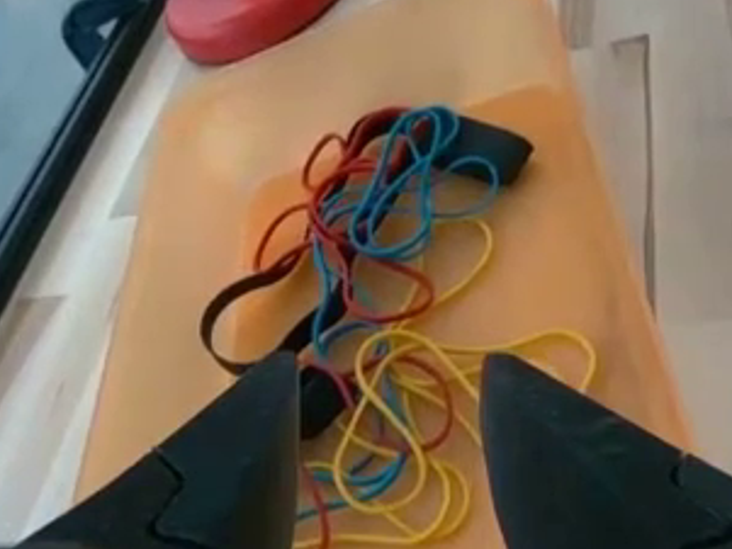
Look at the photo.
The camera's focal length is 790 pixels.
Input: Tell me which of point x=708, y=273 and point x=528, y=533 sits nearer to the lens.
Output: Point x=528, y=533 is the nearer one.
Input: Can you tell how far point x=171, y=115 is from the camera? Use cm.
Output: It's 37.9 cm away.
Input: What's the z-distance of point x=565, y=355 from the camera? Use cm.
Output: Close to 28.4 cm.
Input: Tell me how far it is between point x=708, y=273 and point x=565, y=355. Use cm.
Output: Around 5.7 cm, point to point.
